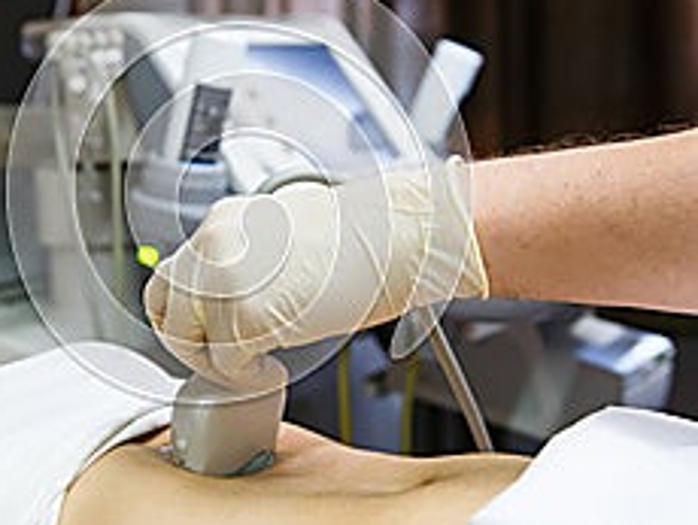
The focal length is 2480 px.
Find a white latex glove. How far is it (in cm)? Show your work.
Pixel: (314, 265)
Edges: (150, 320), (468, 213)
Span in the image = √((468 − 150)² + (320 − 213)²) = 336 px
True span ≈ 18.0 cm
Depth = focal length × true span / span in the image = 2480 × 18.0 / 336 = 132.9 cm
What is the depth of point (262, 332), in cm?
130.9
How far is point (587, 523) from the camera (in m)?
1.191
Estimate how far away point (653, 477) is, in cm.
122.9
